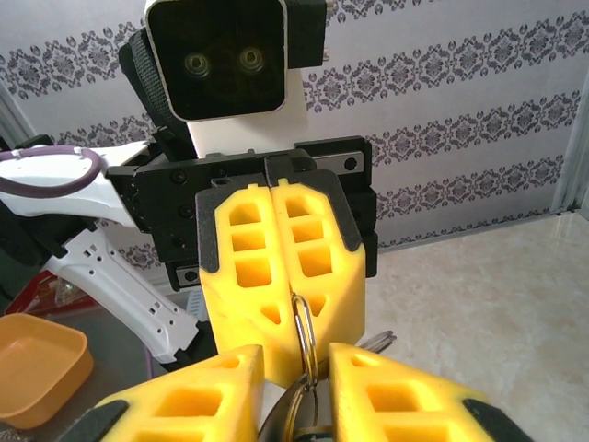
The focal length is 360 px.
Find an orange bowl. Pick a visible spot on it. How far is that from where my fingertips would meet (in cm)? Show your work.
Where the fingertips would meet: at (297, 361), depth ≈ 9.3 cm
Orange bowl: at (37, 364), depth ≈ 68.0 cm
Ahead = object depth − fingertip depth = 68.0 − 9.3 = 58.7 cm
Right of the fingertips ≈ -48.9 cm
Down from the fingertips ≈ 22.9 cm
Straight-line distance = √(ahead² + right² + down²) = √(58.7² + (-48.9)² + 22.9²) = 79.8 cm
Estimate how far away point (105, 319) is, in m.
0.764
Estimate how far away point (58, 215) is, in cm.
40.3
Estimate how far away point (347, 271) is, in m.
0.105
